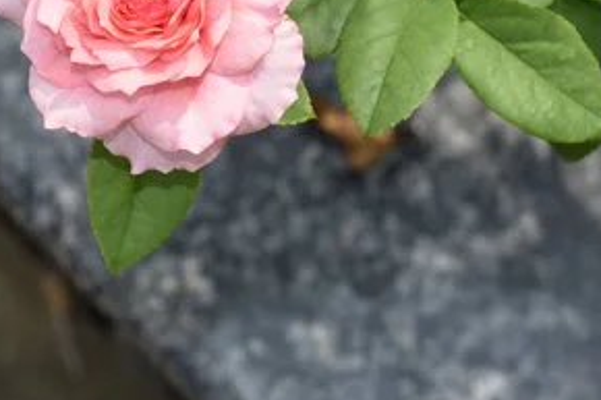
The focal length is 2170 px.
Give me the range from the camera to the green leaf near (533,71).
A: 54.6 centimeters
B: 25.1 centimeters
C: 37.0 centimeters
A
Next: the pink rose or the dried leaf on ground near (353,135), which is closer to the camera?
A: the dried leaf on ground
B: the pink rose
B
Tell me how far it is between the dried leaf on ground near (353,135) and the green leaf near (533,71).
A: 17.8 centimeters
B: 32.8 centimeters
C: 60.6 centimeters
A
